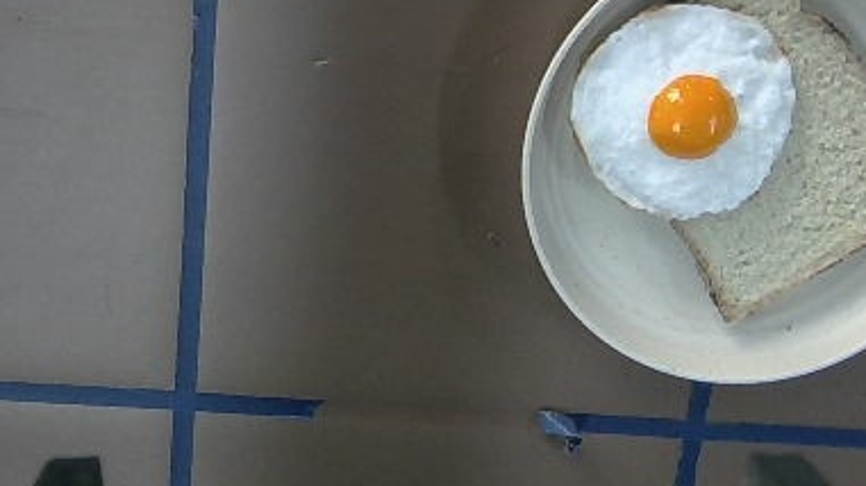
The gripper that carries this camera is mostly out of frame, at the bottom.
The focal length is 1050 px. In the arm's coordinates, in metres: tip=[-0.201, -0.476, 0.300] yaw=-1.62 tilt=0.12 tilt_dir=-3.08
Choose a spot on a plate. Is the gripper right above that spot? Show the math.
Plate: at (623, 287)
Going straight down, the gripper lands at: (352, 80)
Gap right in the image ≈ 0.122 m
Gap up in the image ≈ -0.094 m
Image right, in the arm's axes = (cos(yaw), sin(yaw)) = (cos(-1.62), sin(-1.62)) = (-0.049, -0.999)
Image up, in the arm's axes = (-sin(yaw), cos(yaw)) = (0.999, -0.049)
Move = gap right · image right + gap up · image up = 0.122 · (-0.049, -0.999) + (-0.094) · (0.999, -0.049) = (-0.100, -0.117) m
Target = tip + move = (-0.201, -0.476) + (-0.100, -0.117) = (-0.301, -0.593) m
Length of the move = √((-0.100)² + (-0.117)²) = 0.154 m
Lined up (within 0.02 m)? 0.154 ≥ 0.02, so no
